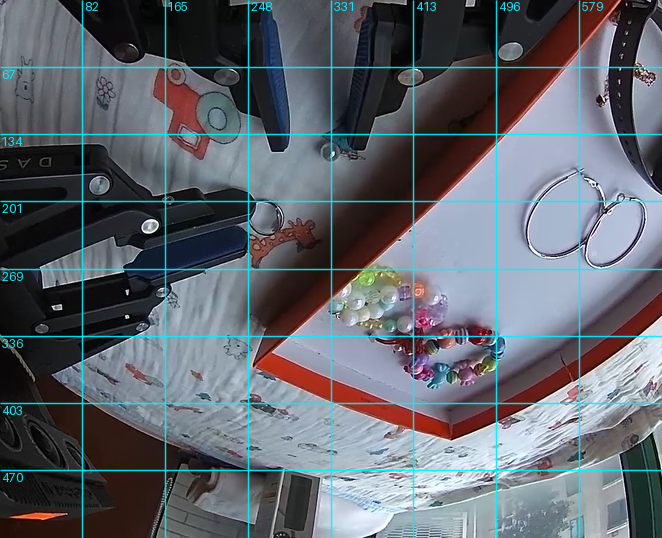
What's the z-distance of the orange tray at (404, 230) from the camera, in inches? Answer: About 5 inches.
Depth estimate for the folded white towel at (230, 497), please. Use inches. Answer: About 18 inches.
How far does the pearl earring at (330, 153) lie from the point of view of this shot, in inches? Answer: About 5 inches.
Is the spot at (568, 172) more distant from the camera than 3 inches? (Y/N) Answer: Y.
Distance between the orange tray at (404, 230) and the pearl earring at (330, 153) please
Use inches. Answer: About 2 inches.
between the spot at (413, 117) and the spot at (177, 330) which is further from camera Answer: The spot at (177, 330).
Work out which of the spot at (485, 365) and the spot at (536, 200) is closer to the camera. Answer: The spot at (536, 200).
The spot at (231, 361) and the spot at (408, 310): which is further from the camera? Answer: The spot at (231, 361).
